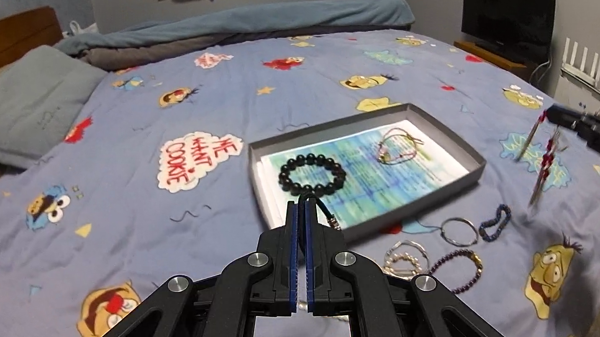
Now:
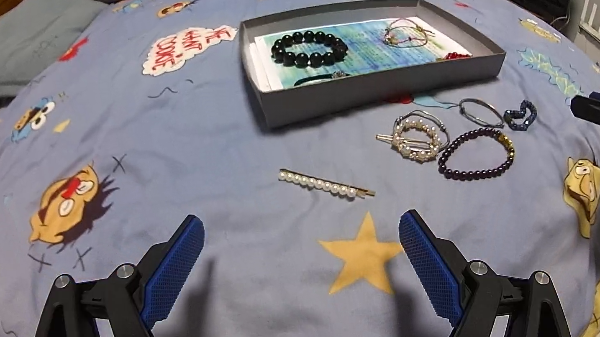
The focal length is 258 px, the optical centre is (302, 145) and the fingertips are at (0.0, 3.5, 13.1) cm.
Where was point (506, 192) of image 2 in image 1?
[472, 302]
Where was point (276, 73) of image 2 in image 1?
[284, 203]
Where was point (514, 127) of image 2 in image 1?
[486, 239]
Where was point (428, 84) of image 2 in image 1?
[415, 212]
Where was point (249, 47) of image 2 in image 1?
[257, 169]
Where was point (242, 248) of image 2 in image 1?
out of view
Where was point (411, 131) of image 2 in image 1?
[399, 261]
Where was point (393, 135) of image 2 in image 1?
[384, 268]
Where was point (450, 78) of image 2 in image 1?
[435, 200]
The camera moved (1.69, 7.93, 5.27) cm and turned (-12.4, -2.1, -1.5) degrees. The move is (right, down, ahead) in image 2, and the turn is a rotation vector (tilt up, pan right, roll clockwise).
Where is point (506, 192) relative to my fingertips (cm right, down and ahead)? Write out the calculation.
Match in image 1: (472, 302)
Lens distortion: too large to triangulate
Depth by eye ≈ 14.0 cm
Right of the camera ≈ 14.7 cm
Down from the camera ≈ 3.4 cm
From the fingertips = (right, down, depth) - fingertips = (14.7, 3.4, 14.0) - (0.0, 3.5, 13.1) = (14.7, -0.1, 0.9) cm
If I closed now, would that point be between the fingertips? no
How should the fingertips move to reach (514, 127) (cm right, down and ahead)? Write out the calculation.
Match in image 1: (486, 239)
Lens distortion: too large to triangulate
Depth by eye ≈ 18.2 cm
Right of the camera ≈ 20.0 cm
Down from the camera ≈ -1.7 cm
From the fingertips = (right, down, depth) - fingertips = (20.0, -1.7, 18.2) - (0.0, 3.5, 13.1) = (20.0, -5.2, 5.1) cm
If I closed now, would that point be between the fingertips? no
